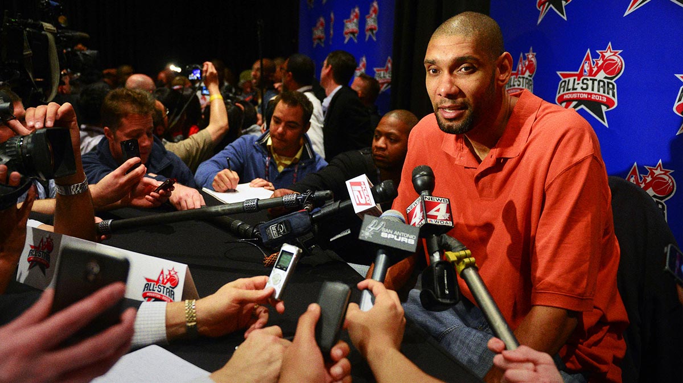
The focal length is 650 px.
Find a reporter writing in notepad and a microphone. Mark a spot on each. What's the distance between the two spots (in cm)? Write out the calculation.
Reporter writing in notepad: at (267, 151), depth ≈ 238.0 cm
Microphone: at (216, 211), depth ≈ 131.4 cm
Difference in the image plane ≈ 18.5 cm
Depth difference = 238.0 - 131.4 = 106.6 cm
Straight-line distance = sqrt(difference in the image plane^2 + depth difference^2) = sqrt(18.5^2 + 106.6^2) = 108.2 cm
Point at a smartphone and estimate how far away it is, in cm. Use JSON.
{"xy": [87, 282], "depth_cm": 78.2}
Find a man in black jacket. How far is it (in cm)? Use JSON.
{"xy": [355, 167], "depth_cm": 215.1}
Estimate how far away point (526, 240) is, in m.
1.294
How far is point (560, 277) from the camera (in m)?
1.188
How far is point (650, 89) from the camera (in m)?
1.832
